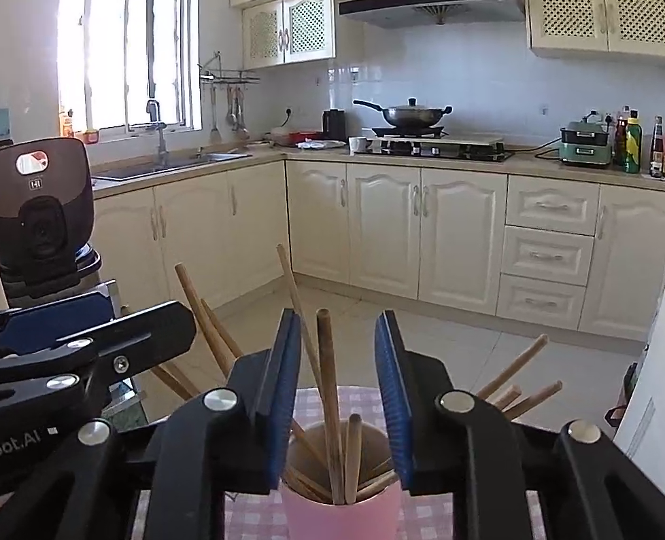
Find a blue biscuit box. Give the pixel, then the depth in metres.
I can't see the blue biscuit box here.
Where in the image do you see any cup, and how far from the camera (in metres)?
(342, 533), 0.22m
